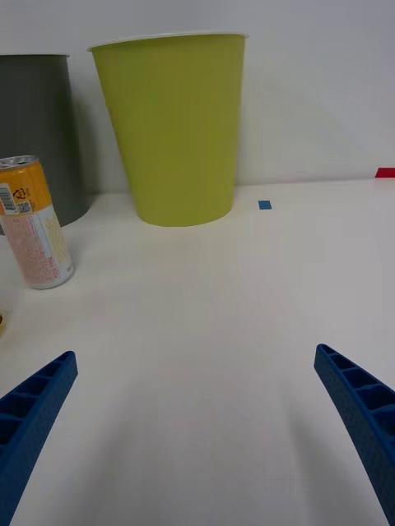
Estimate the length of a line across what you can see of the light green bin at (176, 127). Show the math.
True size ~ 23.1 cm
Edges: (167, 34), (167, 226)
Size in pixels = 226 - 34 = 192 px
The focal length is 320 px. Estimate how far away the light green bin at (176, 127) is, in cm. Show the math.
Distance = focal length * true size / size in pixels = 320 * 23.1 / 192 = 38.5 cm
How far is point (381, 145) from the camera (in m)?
0.57
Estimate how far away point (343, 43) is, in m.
0.49
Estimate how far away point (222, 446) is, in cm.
19.6
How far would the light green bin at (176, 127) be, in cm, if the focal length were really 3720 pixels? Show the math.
Distance = focal length * true size / size in pixels = 3720 * 23.1 / 192 = 447.6 cm
